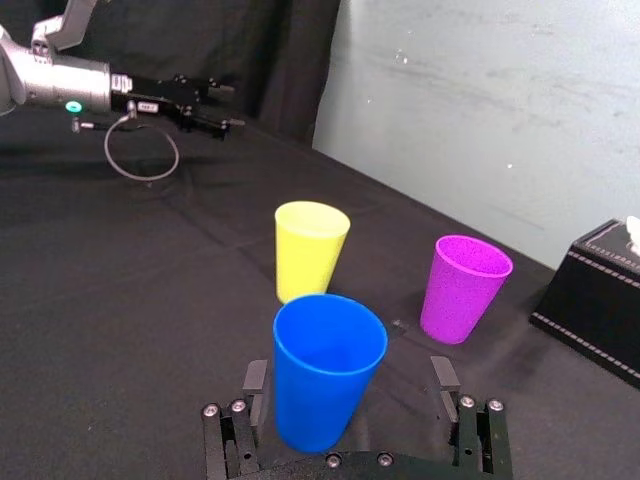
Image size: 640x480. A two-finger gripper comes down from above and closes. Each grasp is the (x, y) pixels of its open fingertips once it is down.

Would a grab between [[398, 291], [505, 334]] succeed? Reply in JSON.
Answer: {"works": false, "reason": "slips"}

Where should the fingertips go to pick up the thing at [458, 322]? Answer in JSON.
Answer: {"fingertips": [[416, 264], [511, 303]]}

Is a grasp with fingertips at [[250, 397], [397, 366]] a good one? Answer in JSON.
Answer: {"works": true}

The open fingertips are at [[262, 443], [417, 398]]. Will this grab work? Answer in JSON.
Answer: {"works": false, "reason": "slips"}

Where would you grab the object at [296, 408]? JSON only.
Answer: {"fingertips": [[251, 348], [392, 384]]}

